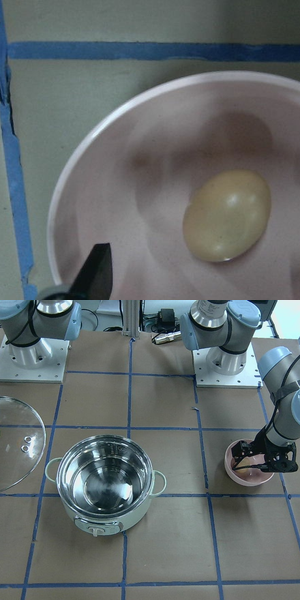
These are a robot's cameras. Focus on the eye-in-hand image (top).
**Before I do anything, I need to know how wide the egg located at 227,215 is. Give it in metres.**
0.047 metres, roughly.

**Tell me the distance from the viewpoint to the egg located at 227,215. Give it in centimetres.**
Estimated at 16.6 centimetres.

